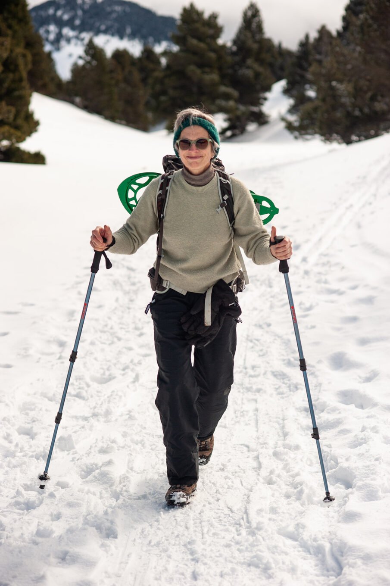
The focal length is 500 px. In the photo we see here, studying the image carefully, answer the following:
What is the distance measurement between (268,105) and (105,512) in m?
52.6

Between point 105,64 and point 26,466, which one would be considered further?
point 105,64

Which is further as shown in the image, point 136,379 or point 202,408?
point 136,379

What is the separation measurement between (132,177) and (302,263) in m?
4.93

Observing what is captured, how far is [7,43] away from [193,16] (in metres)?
23.3

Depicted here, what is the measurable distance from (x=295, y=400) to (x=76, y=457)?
6.18 ft

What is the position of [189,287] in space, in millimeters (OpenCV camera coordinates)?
(-32, -33, 3045)

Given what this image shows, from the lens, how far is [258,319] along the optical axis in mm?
6172

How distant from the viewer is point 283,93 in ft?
162

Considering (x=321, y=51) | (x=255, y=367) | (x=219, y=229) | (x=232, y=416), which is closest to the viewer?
(x=219, y=229)

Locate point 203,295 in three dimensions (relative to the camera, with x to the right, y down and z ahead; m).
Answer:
(0.05, 0.01, 3.05)

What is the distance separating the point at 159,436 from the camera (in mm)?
3799

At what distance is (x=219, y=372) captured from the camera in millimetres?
3172

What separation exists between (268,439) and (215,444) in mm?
396

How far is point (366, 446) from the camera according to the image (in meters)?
3.38

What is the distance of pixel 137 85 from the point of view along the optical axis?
4922cm

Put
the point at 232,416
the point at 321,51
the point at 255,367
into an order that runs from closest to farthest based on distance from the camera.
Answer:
the point at 232,416
the point at 255,367
the point at 321,51

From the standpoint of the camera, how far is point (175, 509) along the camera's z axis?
9.74 ft

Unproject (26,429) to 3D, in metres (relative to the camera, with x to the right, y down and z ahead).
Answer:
(-1.30, 1.06, 3.86)

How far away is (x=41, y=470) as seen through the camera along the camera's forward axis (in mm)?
3336

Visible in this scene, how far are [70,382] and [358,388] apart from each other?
2.58 meters

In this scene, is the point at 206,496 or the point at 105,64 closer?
the point at 206,496

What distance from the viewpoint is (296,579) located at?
2375mm
